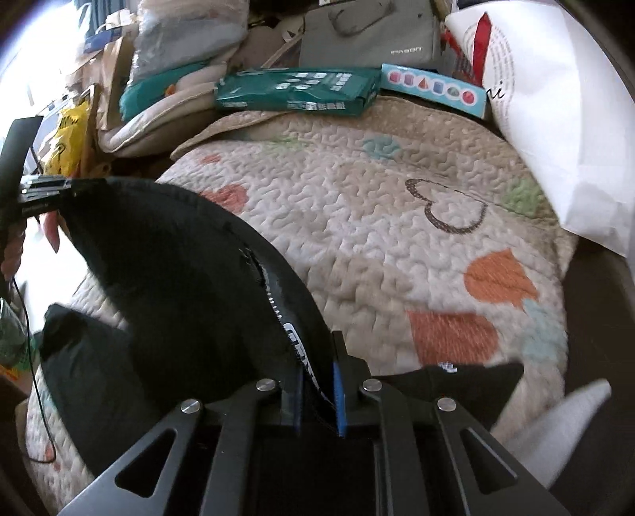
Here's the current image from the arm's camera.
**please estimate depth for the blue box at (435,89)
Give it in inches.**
11.8 inches

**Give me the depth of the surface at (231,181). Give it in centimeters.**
31.9 centimeters

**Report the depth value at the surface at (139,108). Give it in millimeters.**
407 millimeters

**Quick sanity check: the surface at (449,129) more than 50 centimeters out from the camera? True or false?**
false

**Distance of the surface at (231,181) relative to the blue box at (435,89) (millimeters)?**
387 millimeters

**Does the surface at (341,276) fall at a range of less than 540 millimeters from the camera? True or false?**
true

